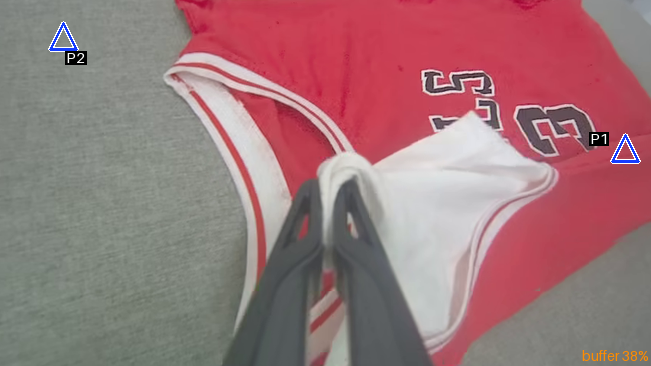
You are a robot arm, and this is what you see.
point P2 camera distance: 19.7 cm.
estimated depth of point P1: 27.8 cm.
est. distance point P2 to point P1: 38.7 cm.
